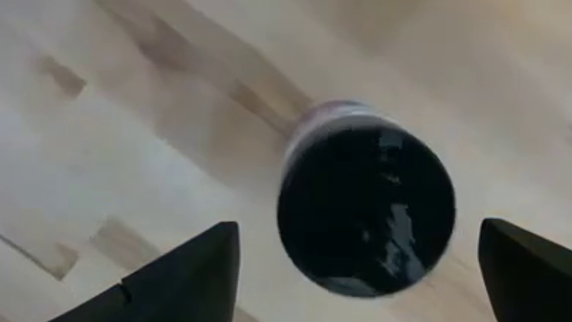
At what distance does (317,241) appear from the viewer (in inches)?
4.57

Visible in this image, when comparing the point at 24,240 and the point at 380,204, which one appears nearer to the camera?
the point at 380,204

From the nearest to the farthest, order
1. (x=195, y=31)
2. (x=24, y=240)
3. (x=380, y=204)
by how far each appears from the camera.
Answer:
(x=380, y=204), (x=195, y=31), (x=24, y=240)

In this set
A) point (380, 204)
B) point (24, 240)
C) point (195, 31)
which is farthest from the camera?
point (24, 240)

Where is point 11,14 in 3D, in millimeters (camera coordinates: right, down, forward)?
(-120, -65, 221)

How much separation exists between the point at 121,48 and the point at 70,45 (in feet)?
0.07

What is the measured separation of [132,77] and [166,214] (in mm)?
65

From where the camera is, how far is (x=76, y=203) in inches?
9.23

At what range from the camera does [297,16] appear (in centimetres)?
21.5

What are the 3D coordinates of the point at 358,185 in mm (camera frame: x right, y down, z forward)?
(17, 6, 113)

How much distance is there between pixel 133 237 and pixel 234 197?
0.171ft

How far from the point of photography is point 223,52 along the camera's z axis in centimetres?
22.0

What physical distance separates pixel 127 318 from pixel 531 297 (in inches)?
2.65

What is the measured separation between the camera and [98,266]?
23.9 centimetres

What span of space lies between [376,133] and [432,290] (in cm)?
15.1

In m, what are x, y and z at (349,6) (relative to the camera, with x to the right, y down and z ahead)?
(0.029, -0.069, 0.213)

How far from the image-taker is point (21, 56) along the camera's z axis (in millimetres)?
224

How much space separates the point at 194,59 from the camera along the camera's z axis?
22.1 centimetres

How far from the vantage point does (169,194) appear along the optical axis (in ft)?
0.76

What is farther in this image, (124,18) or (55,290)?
(55,290)

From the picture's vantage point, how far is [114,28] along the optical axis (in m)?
0.22

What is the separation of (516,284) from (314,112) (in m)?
0.14
